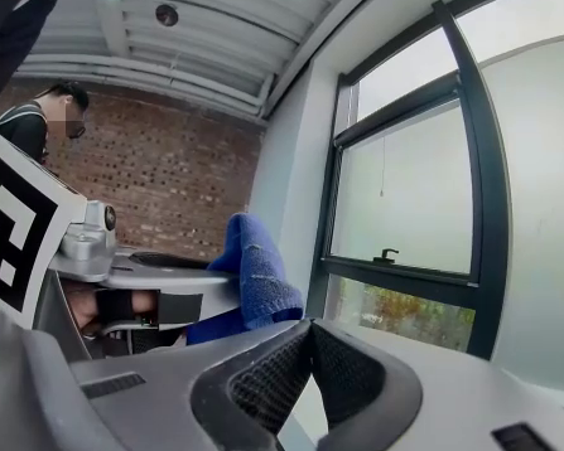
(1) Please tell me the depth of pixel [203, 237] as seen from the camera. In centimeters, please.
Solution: 199.7 centimeters
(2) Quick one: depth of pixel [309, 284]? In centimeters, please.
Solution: 114.6 centimeters
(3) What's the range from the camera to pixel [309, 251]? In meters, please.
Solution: 1.160 meters
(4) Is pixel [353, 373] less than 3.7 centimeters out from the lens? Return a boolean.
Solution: False
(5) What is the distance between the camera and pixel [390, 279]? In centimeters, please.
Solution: 68.2 centimeters
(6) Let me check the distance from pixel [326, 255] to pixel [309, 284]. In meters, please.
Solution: 0.212 meters
